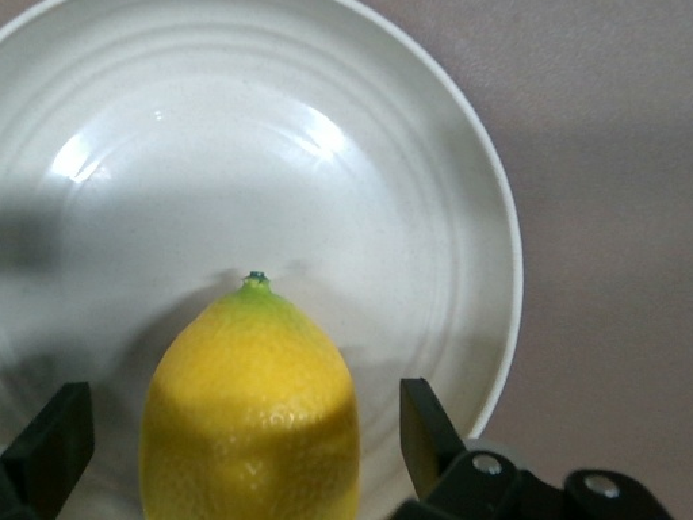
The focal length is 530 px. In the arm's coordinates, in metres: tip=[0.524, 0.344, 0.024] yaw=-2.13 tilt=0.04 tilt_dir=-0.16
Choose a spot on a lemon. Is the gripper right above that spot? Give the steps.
Lemon: at (251, 405)
Where the gripper would land: (247, 387)
Error right in the image ≈ 0.004 m
Error up in the image ≈ 0.013 m, after correcting for the viewing angle (in raw pixels, the point is below the landing spot)
Image right, in the arm's axes = (cos(yaw), sin(yaw)) = (cos(-2.13), sin(-2.13)) = (-0.531, -0.848)
Image up, in the arm's axes = (-sin(yaw), cos(yaw)) = (0.848, -0.531)
Move = error right * image right + error up * image up = 0.004 * (-0.531, -0.848) + 0.013 * (0.848, -0.531) = (0.009, -0.010) m
Goal = tip + move = (0.524, 0.344) + (0.009, -0.010) = (0.533, 0.334) m
Distance to move = sqrt(0.009^2 + (-0.010)^2) = 0.013 m
Lined up (within 0.02 m)? 0.013 < 0.02, so yes
